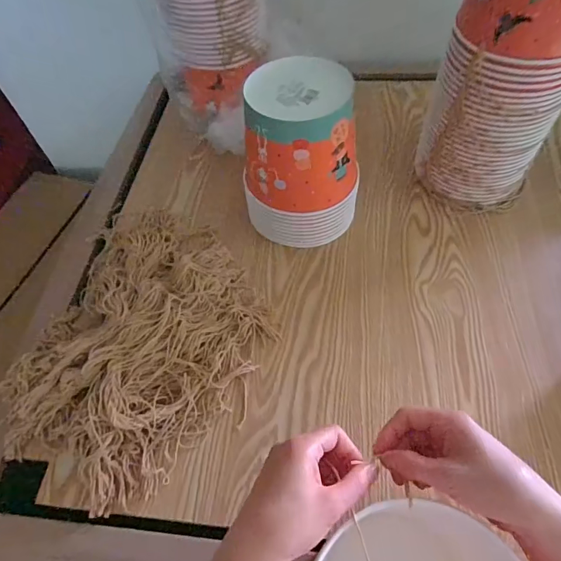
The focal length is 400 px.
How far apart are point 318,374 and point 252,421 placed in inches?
3.83

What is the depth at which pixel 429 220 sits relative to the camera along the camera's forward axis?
617 millimetres

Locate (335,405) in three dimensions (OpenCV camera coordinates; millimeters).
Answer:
(65, 147, 472)

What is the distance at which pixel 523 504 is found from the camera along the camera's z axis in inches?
10.69

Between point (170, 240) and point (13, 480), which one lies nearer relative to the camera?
point (13, 480)

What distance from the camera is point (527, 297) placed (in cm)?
54.1

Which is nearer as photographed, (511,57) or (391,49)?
(511,57)

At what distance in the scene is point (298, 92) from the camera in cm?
48.0

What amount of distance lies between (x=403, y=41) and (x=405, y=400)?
3.762 ft

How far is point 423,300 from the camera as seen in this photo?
0.545m

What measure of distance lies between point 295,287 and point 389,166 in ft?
0.944

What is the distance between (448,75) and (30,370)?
631mm

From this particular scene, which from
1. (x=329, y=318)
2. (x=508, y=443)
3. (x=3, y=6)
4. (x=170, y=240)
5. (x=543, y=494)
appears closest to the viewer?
(x=543, y=494)

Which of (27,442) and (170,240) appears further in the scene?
(170,240)

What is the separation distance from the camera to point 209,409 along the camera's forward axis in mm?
472

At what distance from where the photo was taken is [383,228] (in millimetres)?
615

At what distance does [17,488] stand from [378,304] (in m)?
0.479

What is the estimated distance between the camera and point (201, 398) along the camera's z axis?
47.4 cm

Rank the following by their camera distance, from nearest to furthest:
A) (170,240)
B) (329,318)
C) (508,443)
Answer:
(508,443) < (329,318) < (170,240)

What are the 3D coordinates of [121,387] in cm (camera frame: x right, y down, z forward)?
(-17.5, 11.7, 44.3)

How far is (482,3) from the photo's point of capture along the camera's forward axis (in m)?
0.440

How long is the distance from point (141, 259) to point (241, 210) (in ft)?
0.585

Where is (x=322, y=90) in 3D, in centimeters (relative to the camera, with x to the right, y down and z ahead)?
(5.1, -22.7, 48.2)
